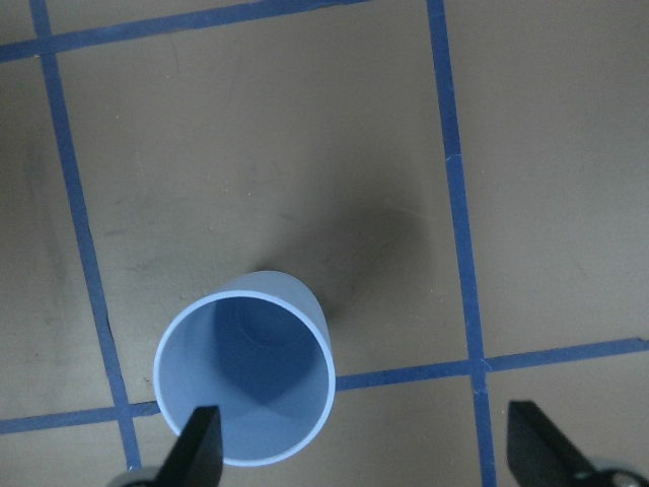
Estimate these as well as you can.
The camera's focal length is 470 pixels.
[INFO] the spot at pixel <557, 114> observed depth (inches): 11
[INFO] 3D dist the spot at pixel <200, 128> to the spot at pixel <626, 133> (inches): 10
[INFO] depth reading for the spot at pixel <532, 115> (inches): 11
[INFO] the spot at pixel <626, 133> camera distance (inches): 11
